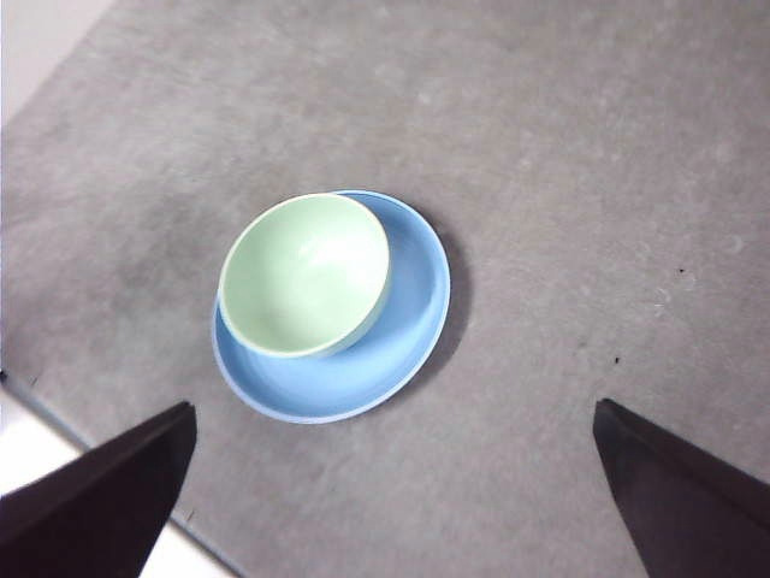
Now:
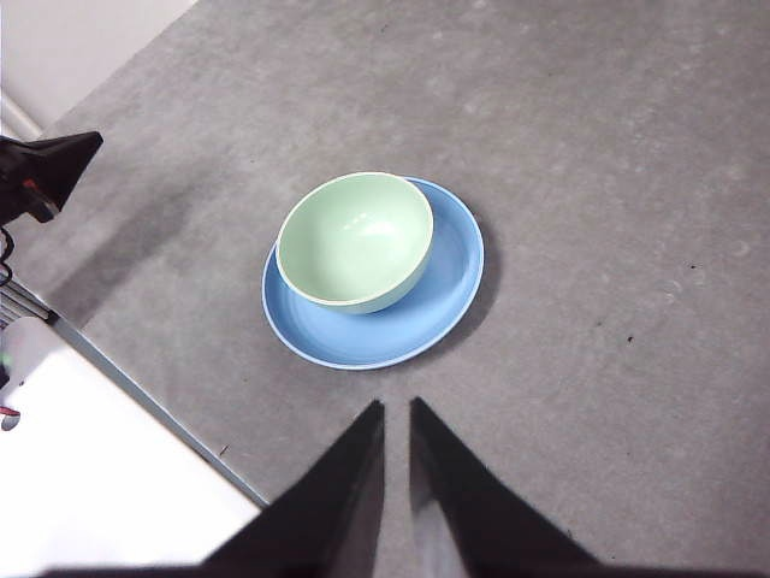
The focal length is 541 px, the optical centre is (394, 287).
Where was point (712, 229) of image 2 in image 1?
[701, 223]
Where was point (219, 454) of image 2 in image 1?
[187, 520]
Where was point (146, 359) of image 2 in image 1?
[101, 419]
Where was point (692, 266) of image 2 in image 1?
[680, 270]
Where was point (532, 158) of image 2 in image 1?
[496, 153]
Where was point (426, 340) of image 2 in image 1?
[395, 379]
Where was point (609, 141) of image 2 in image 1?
[580, 125]
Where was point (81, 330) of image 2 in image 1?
[32, 389]
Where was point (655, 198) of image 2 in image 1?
[634, 190]
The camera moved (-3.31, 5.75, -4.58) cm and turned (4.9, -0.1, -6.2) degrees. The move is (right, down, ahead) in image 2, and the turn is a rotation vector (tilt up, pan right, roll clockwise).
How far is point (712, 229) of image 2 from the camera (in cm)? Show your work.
In image 1: (701, 223)
Lens distortion: small
Without the rotation = (701, 223) rotated by (-4.9, 0.1, 6.2) degrees = (704, 303)
Disparity in y = 303 - 229 = 74 px
Pixels from centre = 303 - 287 = 16 px
Depth = (focal length · move down - pixels from centre · move ahead) / disparity = (541 · 5.75 - 16 · (-4.58)) / 74 = (3110.75 - (-73.28)) / 74 = 3184.03 / 74 = 43.0 cm
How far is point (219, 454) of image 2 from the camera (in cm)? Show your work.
In image 1: (187, 520)
Lens distortion: small
Without the rotation = (187, 520) rotated by (-4.9, 0.1, 6.2) degrees = (152, 552)
Disparity in y = 552 - 454 = 98 px
Pixels from centre = 552 - 287 = 265 px
Depth = (focal length · move down - pixels from centre · move ahead) / disparity = (541 · 5.75 - 265 · (-4.58)) / 98 = (3110.75 - (-1213.7)) / 98 = 4324.45 / 98 = 44.1 cm
